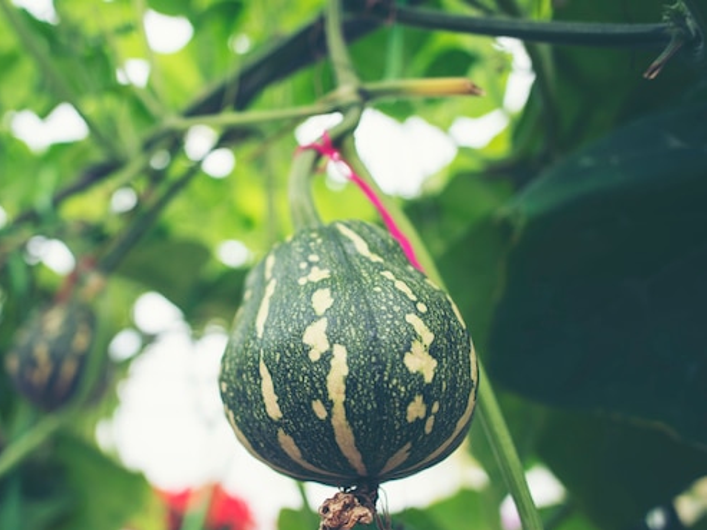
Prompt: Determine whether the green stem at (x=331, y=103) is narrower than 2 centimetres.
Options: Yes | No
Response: Yes

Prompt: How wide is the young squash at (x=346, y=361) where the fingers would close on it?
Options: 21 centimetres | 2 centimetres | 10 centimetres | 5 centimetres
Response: 10 centimetres

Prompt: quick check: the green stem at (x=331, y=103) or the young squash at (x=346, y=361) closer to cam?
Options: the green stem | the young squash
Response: the young squash

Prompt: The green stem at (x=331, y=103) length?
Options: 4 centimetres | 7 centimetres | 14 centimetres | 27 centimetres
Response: 14 centimetres

